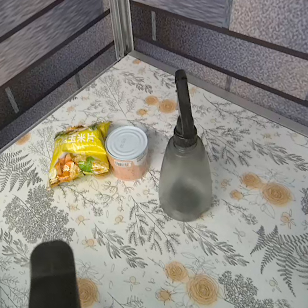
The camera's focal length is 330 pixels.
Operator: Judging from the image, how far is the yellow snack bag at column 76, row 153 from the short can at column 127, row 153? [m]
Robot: Around 0.099 m, point to point.
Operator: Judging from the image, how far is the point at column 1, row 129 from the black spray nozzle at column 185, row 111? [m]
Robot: Around 0.477 m, point to point.
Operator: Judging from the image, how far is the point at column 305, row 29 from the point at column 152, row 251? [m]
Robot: Around 0.413 m, point to point.
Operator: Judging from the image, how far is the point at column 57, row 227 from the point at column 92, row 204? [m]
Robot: Around 0.074 m, point to point.
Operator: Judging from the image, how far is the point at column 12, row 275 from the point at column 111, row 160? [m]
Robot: Around 0.249 m, point to point.
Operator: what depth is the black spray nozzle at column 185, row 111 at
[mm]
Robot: It's about 444 mm away.
